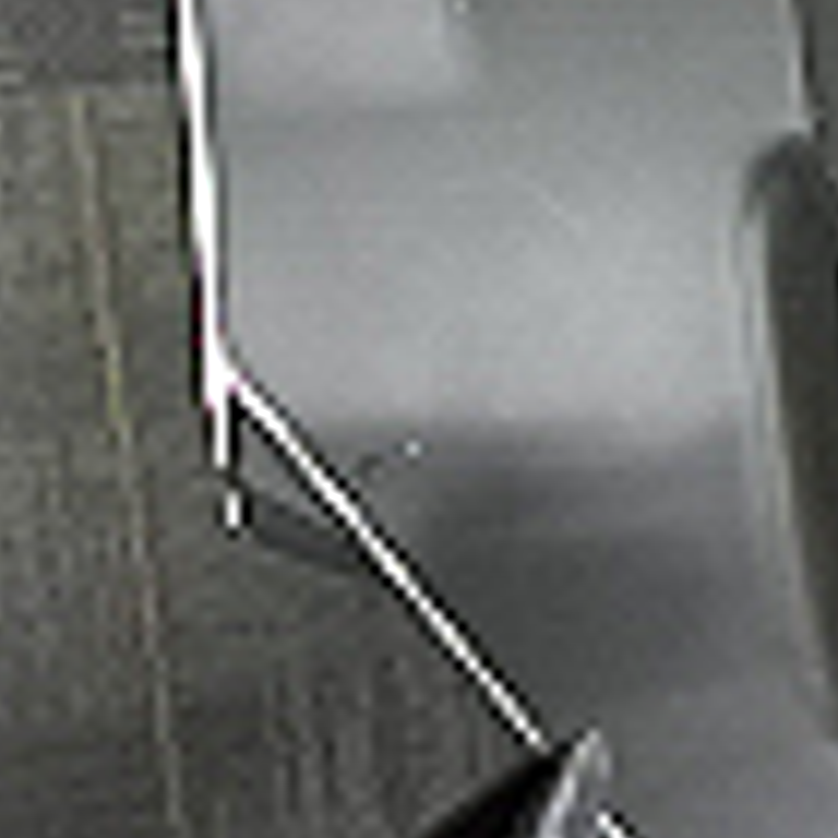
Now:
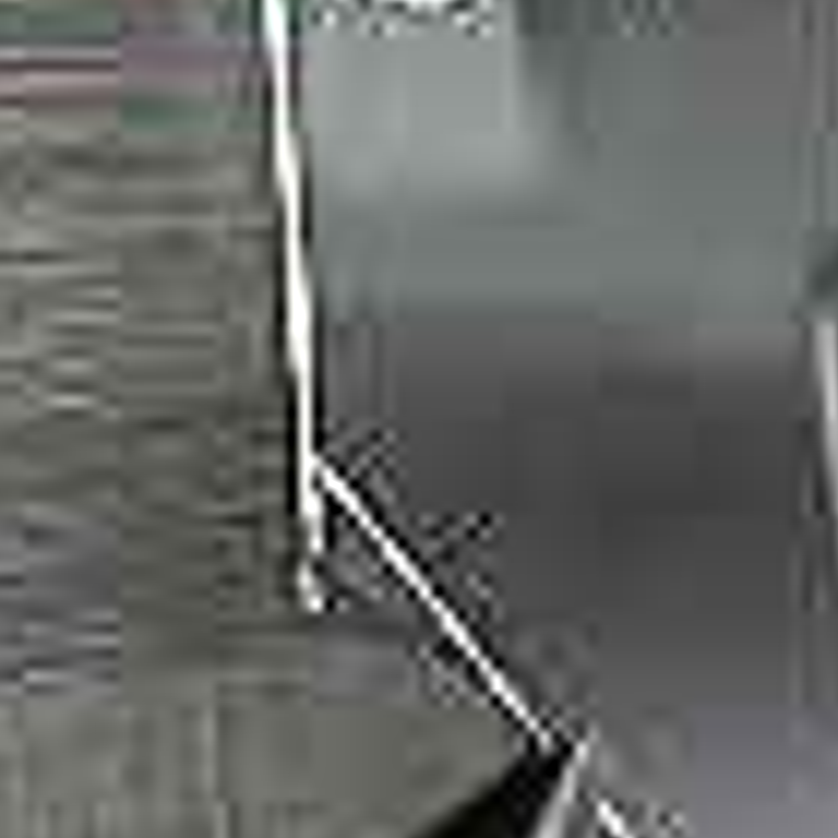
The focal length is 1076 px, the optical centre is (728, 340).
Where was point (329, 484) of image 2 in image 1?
[246, 402]
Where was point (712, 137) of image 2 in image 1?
[637, 42]
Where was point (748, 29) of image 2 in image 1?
out of view
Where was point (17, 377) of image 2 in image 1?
out of view
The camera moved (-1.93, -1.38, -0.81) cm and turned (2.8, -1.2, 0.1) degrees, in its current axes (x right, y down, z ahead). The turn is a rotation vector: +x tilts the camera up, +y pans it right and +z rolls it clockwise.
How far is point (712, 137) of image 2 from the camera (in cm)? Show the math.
In image 1: (637, 42)
Lens distortion: small
Without the rotation = (637, 42) rotated by (-2.8, 1.2, -0.1) degrees = (660, 98)
Parallax in x = 660 - 712 = -52 px
Pixels from centre = 660 - 728 = -68 px
Depth = (focal length · move right - pixels from centre · move ahead) / parallax = (1076 · (-1.93) - (-68) · (-0.81)) / (-52) = (-2076.68 - 55.08) / (-52) = -2131.76 / (-52) = 41.0 cm
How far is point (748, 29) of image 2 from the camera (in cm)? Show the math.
In image 1: out of view, so can't triangulate
Depth ≈ 43.1 cm
